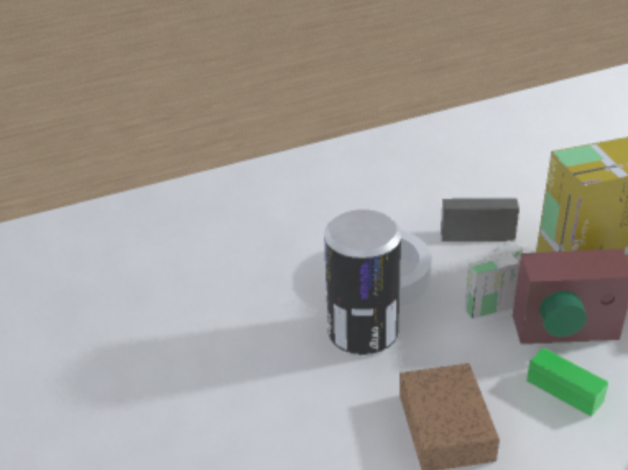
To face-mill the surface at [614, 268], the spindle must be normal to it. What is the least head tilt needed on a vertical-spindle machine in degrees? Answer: 1
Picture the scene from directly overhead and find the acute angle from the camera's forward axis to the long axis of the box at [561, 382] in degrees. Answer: 45
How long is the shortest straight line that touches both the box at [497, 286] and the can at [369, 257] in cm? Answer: 7.1
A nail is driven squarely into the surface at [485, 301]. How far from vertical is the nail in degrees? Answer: 90
